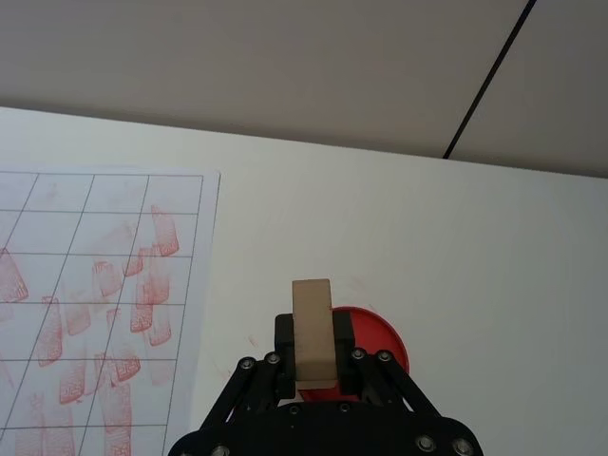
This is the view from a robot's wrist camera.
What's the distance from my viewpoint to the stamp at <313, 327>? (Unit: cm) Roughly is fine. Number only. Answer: 16
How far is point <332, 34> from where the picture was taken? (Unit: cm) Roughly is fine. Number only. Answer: 23
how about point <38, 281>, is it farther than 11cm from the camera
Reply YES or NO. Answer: YES
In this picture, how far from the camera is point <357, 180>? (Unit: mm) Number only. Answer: 279
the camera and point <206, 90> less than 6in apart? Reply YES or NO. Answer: NO
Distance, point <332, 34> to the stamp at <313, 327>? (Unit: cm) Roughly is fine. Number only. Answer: 17
